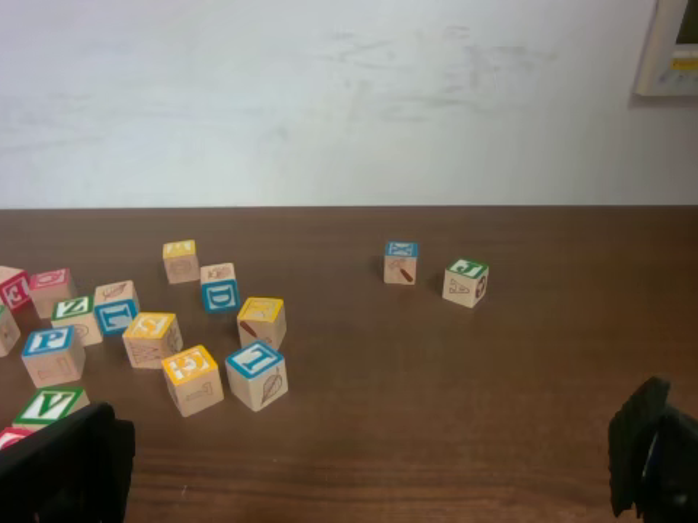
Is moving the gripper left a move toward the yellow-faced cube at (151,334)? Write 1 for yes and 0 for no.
1
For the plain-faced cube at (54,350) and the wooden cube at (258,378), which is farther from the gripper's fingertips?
the plain-faced cube
